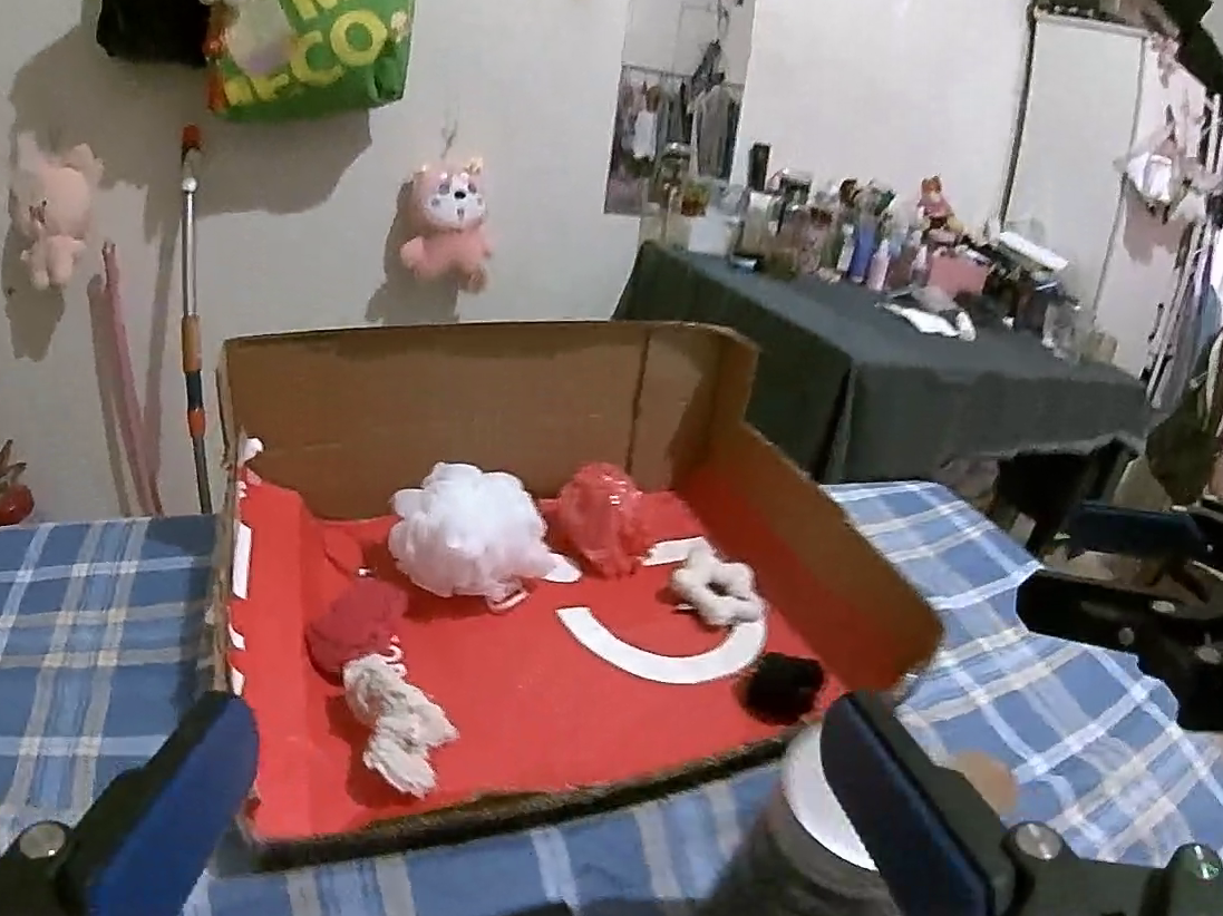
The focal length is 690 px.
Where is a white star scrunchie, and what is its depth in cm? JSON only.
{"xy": [717, 582], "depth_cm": 43.3}
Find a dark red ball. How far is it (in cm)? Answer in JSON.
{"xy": [349, 627], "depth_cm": 33.9}
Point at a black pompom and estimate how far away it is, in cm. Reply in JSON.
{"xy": [783, 687], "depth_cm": 33.9}
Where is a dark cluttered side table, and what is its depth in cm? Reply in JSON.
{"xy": [871, 352], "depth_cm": 89.2}
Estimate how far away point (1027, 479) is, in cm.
146.6
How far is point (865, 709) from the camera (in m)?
0.09
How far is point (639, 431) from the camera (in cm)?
50.5
